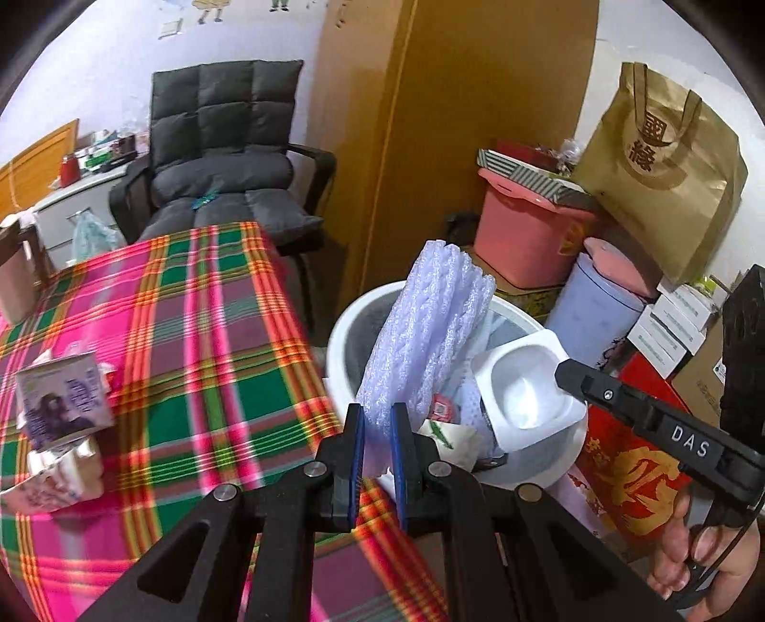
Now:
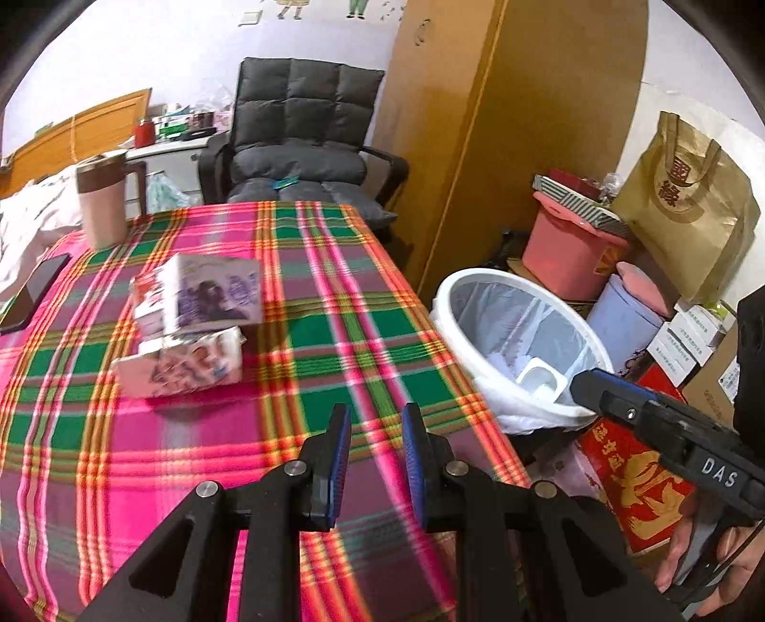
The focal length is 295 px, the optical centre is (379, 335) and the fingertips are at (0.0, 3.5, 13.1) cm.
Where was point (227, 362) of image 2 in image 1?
[75, 488]
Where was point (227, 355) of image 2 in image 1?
[70, 482]
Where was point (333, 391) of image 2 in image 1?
[188, 502]
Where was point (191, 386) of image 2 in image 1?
[62, 505]
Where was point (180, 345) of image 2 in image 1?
[36, 474]
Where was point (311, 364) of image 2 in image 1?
[166, 468]
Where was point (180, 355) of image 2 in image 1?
[36, 485]
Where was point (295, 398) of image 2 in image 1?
[152, 512]
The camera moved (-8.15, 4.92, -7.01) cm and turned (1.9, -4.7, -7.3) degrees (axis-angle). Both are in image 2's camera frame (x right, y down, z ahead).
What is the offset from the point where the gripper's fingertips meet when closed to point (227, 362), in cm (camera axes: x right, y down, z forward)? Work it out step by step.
Same point in image 1: (75, 488)
Lens distortion: too large to triangulate
Depth ≈ 15.8 cm
Right of the camera ≈ -9.0 cm
Down from the camera ≈ 1.6 cm
Offset = (right, down, depth) − fingertips = (-9.0, 1.6, 15.8) − (0.0, 3.5, 13.1) = (-9.0, -1.9, 2.7) cm
Would closing now pinch that exact spot? no
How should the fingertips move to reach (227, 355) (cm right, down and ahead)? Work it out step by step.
Same point in image 1: (70, 482)
Lens distortion: too large to triangulate
Depth ≈ 15.7 cm
Right of the camera ≈ -9.0 cm
Down from the camera ≈ 1.2 cm
Offset = (right, down, depth) − fingertips = (-9.0, 1.2, 15.7) − (0.0, 3.5, 13.1) = (-9.0, -2.3, 2.6) cm
Would closing now pinch that exact spot? no
